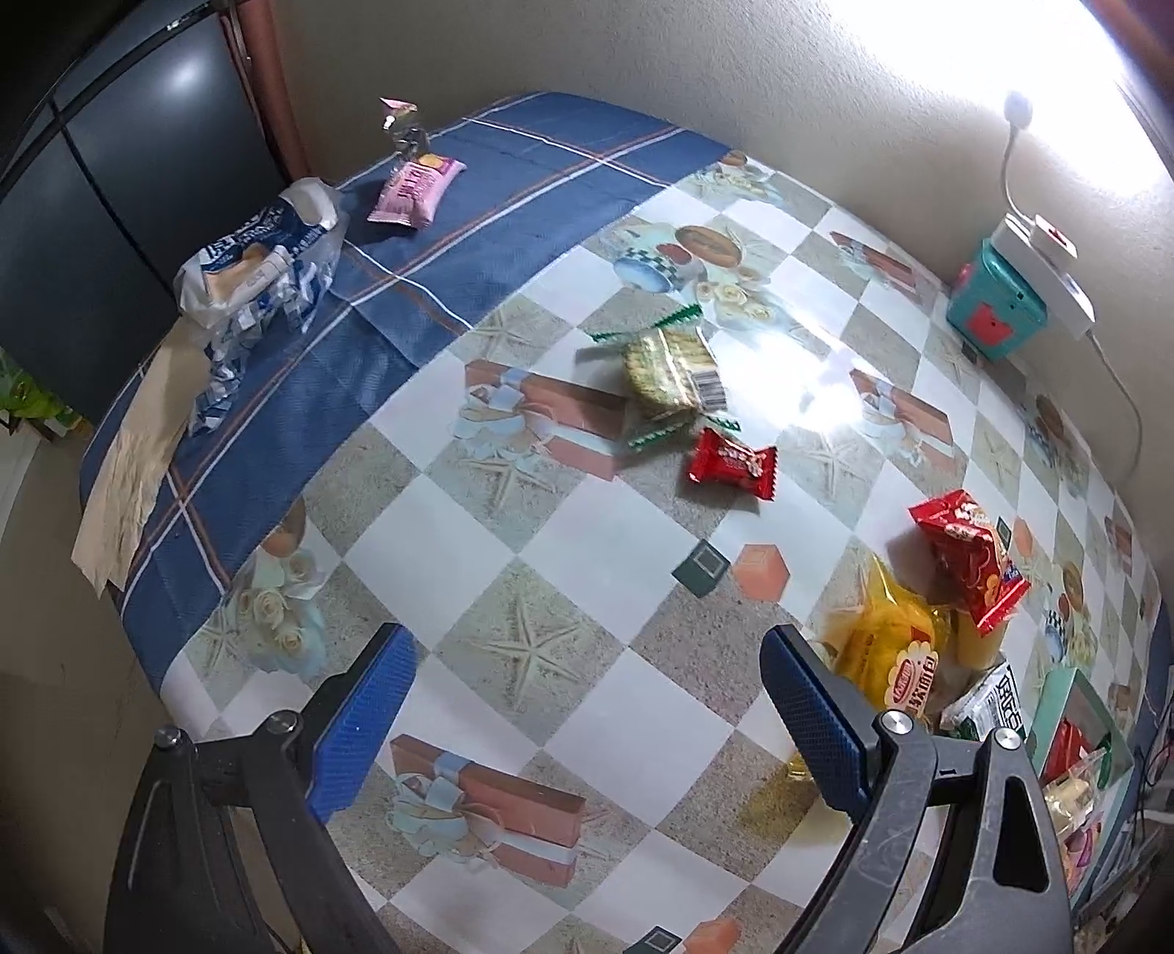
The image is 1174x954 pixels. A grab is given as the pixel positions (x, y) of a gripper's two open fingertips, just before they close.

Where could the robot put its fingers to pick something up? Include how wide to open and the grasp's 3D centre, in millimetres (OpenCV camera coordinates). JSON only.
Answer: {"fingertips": [[607, 398], [726, 373]], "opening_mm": 72, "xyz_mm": [46, -65, 236]}

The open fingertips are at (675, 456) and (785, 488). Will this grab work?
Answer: Yes

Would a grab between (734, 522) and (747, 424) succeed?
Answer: Yes

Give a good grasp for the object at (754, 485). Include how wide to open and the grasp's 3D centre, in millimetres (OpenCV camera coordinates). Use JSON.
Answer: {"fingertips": [[729, 508], [740, 430]], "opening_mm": 46, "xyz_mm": [78, -19, 224]}

